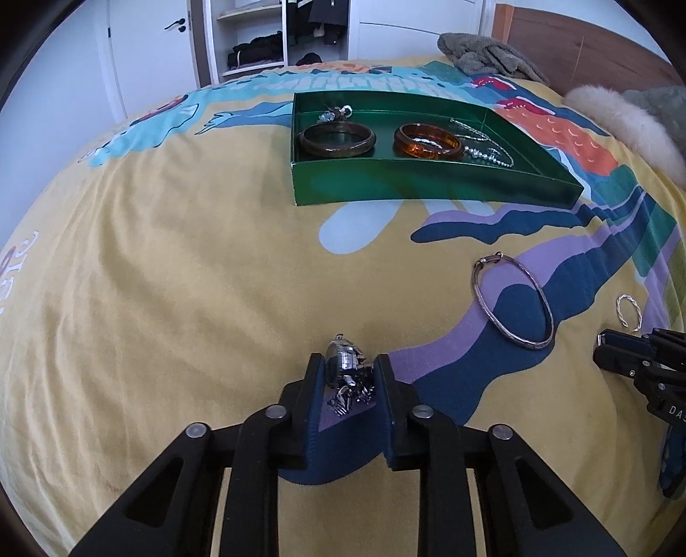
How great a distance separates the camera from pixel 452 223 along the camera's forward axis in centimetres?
17.1

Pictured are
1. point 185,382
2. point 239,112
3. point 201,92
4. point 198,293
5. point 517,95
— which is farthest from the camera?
point 201,92

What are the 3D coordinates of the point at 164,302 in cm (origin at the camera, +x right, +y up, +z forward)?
(-11.3, -0.6, 13.3)

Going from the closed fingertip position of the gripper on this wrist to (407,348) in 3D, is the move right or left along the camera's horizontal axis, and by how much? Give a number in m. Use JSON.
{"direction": "right", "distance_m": 0.029}

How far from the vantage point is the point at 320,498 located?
0.086 metres

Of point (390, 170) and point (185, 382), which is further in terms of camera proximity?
point (390, 170)

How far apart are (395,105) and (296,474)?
1.338 ft

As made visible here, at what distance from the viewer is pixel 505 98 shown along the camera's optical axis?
16.15 inches

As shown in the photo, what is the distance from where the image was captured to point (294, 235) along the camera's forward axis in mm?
163

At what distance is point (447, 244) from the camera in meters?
0.160

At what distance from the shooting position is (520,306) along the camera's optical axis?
0.449 ft

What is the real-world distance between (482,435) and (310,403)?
5.7 centimetres

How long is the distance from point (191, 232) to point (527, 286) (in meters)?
0.236

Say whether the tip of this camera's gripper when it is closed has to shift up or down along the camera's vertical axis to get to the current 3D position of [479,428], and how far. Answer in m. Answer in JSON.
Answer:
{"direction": "down", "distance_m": 0.029}

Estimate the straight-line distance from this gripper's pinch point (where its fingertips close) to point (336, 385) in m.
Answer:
0.023

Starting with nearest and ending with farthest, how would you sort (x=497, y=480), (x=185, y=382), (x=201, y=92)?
(x=497, y=480), (x=185, y=382), (x=201, y=92)

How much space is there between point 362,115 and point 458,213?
218mm

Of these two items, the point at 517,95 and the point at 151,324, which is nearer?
the point at 151,324

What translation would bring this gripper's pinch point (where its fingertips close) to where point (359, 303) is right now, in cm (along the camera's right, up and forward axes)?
(0.6, 2.8, 0.7)

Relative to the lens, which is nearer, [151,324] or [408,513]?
[408,513]

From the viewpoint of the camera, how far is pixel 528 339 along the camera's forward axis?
124 millimetres

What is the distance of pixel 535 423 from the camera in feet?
0.321

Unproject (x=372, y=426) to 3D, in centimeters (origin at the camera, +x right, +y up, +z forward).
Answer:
(1.0, -5.9, 10.4)

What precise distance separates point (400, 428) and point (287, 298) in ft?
0.300

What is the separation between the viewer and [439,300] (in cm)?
13.8

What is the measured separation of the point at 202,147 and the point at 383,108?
24.4cm

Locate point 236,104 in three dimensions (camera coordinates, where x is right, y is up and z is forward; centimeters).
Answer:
(-19.8, 33.3, 35.0)
